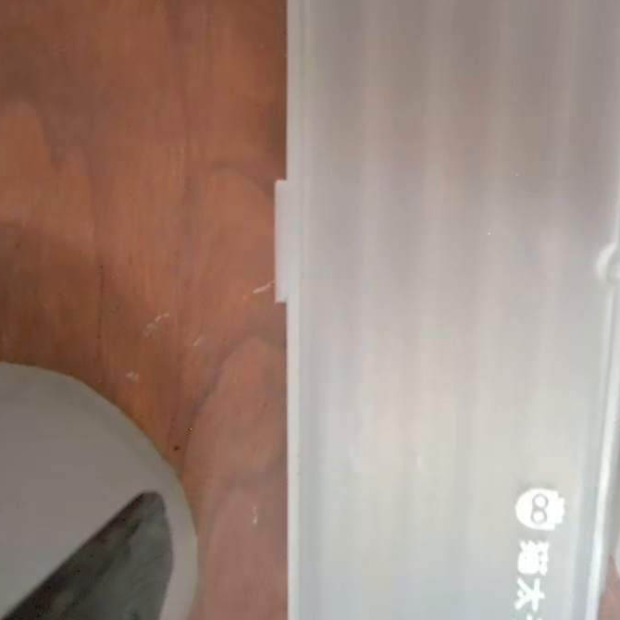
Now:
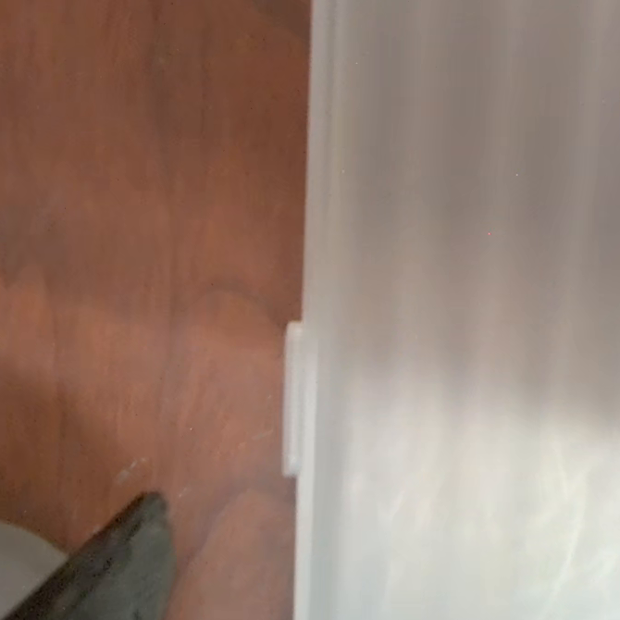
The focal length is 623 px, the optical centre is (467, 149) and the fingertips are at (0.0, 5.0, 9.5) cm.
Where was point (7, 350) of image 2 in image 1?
[56, 224]
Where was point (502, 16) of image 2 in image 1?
out of view
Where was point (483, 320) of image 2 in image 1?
[429, 171]
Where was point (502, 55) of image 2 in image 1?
out of view
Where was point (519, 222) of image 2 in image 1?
[455, 90]
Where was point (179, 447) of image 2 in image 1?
[195, 302]
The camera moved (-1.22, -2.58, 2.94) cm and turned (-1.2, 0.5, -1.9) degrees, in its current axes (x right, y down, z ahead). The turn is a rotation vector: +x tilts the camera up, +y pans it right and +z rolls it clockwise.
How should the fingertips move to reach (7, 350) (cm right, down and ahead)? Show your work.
Match in image 1: (56, 224)
Lens distortion: small
With the camera's turn undone = (56, 224) rotated by (1.2, -0.5, 1.9) degrees = (47, 197)
Shift in y = 197 - 350 = -153 px
Pixels from centre = 197 - 149 = 48 px
Depth = (focal length * move down - pixels from centre * move ahead) / shift = (623 * (-2.58) - 48 * 2.94) / (-153) = (-1607.34 - 141.12) / (-153) = -1748.46 / (-153) = 11.4 cm
Right of the camera: about -8.4 cm
Down from the camera: about 3.4 cm
From the fingertips = (right, down, depth) - fingertips = (-8.4, 3.4, 11.4) - (0.0, 5.0, 9.5) = (-8.4, -1.6, 1.9) cm
Between the fingers? no
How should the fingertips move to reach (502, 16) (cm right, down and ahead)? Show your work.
Match in image 1: out of view, so can't triangulate
Depth by eye: about 10.4 cm
Right of the camera = (x - centre x) * depth / focal length = (502 - 467) * 10.4 / 623 = 0.6 cm
Down from the camera = (y - centre y) * depth / focal length = (16 - 149) * 10.4 / 623 = -2.2 cm
From the fingertips = (right, down, depth) - fingertips = (0.6, -2.2, 10.4) - (0.0, 5.0, 9.5) = (0.6, -7.2, 0.9) cm
Between the fingers? no
